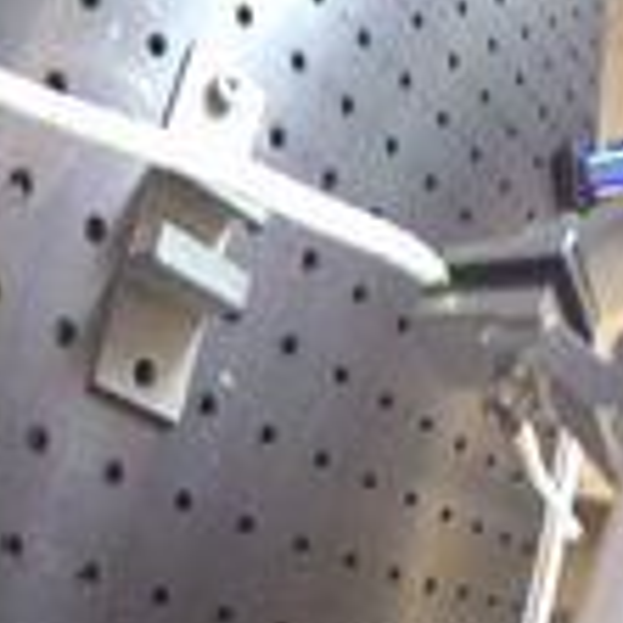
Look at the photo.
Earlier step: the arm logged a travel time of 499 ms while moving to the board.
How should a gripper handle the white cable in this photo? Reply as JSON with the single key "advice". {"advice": "Hold it gently but firmly, and move it slowly without kinking it or pulling it hard."}
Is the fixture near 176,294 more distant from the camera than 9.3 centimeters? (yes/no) yes
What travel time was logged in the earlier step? 499 ms
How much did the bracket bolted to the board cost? Can't tell from the photo.
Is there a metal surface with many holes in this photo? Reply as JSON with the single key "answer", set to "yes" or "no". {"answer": "yes"}
